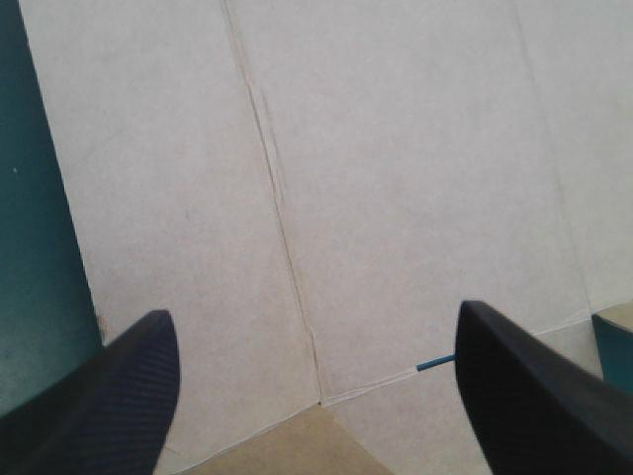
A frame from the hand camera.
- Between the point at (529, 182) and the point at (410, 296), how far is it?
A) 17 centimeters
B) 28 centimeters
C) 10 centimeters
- C) 10 centimeters
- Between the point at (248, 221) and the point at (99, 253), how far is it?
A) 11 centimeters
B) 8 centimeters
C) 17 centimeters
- B) 8 centimeters
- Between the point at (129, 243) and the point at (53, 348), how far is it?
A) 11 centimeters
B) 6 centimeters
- B) 6 centimeters
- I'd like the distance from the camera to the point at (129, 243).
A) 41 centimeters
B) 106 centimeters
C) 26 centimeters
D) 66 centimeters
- C) 26 centimeters
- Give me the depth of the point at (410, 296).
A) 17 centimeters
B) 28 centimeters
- B) 28 centimeters
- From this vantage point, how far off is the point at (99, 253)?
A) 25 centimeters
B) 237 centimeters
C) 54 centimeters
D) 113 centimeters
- A) 25 centimeters
